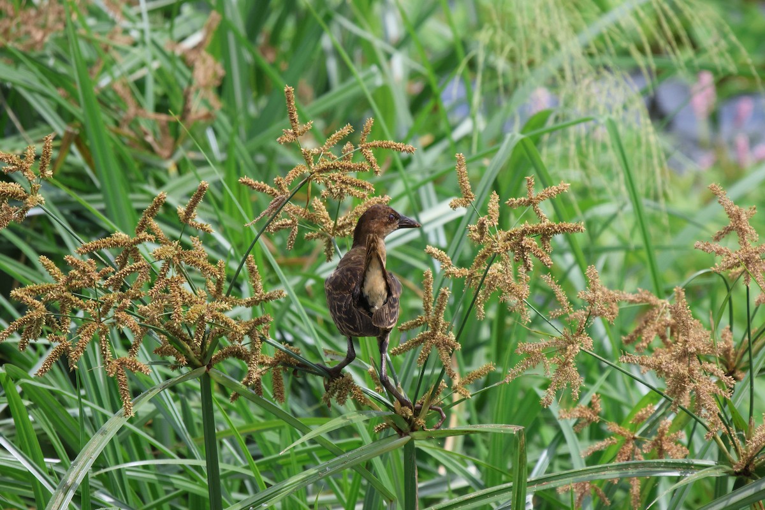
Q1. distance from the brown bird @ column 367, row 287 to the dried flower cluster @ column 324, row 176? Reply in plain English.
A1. The distance is about 9.8 centimetres.

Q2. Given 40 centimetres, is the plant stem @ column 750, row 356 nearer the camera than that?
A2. No.

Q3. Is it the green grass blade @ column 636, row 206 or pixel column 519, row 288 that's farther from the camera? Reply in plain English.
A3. The green grass blade @ column 636, row 206 is further.

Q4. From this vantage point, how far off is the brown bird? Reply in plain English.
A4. That's 93.7 centimetres.

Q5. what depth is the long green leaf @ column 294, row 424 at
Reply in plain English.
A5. It's roughly 93.4 centimetres from the lens.

